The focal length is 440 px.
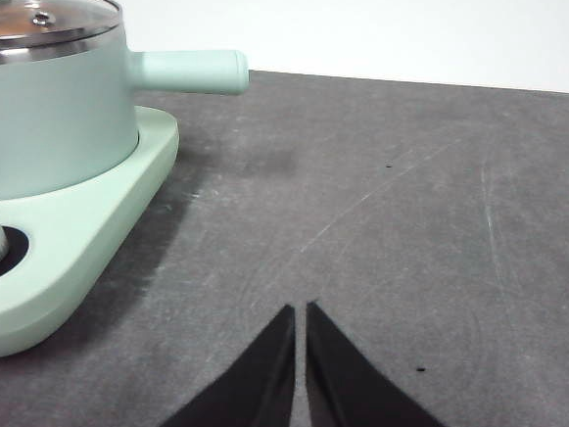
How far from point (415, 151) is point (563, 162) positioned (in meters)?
0.159

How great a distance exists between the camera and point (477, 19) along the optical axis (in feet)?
2.058

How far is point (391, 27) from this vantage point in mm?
650

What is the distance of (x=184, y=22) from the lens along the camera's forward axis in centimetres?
68.2

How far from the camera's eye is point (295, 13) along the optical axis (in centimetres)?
65.9

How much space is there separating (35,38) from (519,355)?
324 mm

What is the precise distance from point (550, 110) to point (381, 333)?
0.510 metres

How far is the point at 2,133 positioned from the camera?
25.1 centimetres

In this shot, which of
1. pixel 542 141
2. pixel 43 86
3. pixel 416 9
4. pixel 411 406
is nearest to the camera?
pixel 411 406

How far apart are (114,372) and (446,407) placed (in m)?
0.176

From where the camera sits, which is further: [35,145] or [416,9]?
[416,9]

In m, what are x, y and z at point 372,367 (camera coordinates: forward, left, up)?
(0.086, -0.017, -0.030)

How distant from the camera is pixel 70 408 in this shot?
222 millimetres

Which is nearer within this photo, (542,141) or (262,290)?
(262,290)

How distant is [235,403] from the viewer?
0.246 ft

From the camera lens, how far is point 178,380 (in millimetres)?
237

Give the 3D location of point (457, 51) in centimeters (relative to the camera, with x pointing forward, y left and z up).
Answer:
(65.4, -25.9, 24.2)

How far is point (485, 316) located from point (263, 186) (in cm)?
21.5

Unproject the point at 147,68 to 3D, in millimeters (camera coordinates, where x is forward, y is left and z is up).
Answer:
(311, 95, 101)

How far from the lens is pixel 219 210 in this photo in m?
0.372

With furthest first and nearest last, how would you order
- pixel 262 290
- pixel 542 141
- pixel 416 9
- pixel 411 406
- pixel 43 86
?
pixel 416 9 > pixel 542 141 > pixel 262 290 > pixel 43 86 > pixel 411 406

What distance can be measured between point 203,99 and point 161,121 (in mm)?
223

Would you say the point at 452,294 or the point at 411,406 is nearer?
the point at 411,406
